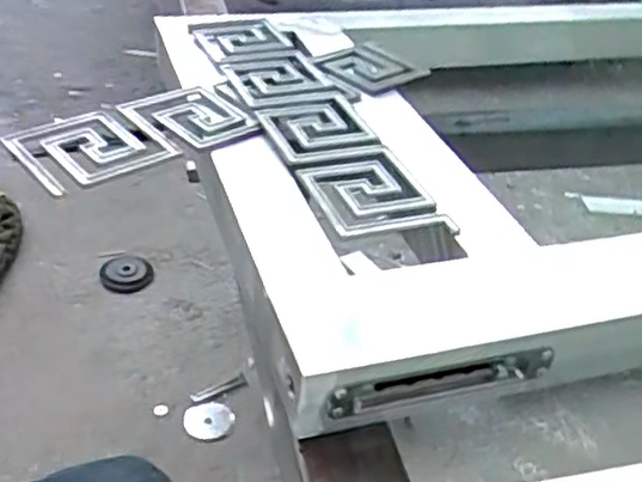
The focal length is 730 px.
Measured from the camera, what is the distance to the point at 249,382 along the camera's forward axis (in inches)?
46.24

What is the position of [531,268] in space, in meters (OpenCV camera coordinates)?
(0.288, 0.038, 1.008)

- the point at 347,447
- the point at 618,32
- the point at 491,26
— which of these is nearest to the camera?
the point at 347,447

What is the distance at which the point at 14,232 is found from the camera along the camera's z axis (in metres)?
1.35

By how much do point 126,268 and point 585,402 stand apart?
0.83 m

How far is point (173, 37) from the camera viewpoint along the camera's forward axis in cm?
106.3

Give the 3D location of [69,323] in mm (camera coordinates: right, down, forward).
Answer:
(-426, 140, 1242)

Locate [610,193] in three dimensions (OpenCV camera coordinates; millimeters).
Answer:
(700, -116, 1780)

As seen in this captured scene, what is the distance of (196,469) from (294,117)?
0.52 meters

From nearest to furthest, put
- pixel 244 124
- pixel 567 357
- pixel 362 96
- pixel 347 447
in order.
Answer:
pixel 347 447 < pixel 567 357 < pixel 244 124 < pixel 362 96

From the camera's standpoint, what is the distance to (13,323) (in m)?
1.22

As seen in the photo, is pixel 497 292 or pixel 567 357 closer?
pixel 567 357

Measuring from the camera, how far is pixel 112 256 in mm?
1357

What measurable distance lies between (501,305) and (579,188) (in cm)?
85.0

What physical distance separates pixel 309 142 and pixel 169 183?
33.36 inches

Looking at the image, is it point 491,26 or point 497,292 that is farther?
point 491,26

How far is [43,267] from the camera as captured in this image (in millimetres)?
1328

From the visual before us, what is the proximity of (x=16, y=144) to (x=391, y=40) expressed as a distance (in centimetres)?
60.0

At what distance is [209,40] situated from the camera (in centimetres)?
103.4

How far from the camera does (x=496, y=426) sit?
115.1 cm

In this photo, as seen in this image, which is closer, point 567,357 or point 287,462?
point 567,357

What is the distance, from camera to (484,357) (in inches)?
22.81

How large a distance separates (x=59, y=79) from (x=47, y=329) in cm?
92.1
